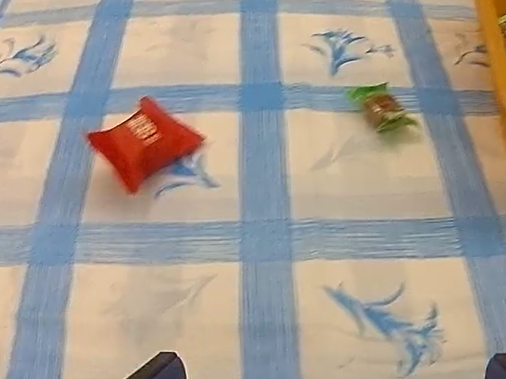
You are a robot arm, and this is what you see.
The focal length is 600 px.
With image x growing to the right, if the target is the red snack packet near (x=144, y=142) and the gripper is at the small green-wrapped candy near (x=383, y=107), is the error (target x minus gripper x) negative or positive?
negative
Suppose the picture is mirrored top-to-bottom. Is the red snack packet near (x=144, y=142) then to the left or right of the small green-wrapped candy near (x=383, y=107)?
left
